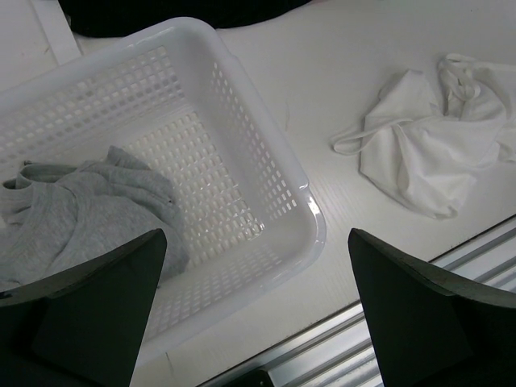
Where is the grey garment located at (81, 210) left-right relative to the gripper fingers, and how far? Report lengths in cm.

left by 16.3

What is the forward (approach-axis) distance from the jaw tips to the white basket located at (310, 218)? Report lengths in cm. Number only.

8.1

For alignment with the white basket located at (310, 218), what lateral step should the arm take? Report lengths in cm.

right by 4.6

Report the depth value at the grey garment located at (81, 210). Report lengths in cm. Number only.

28.7

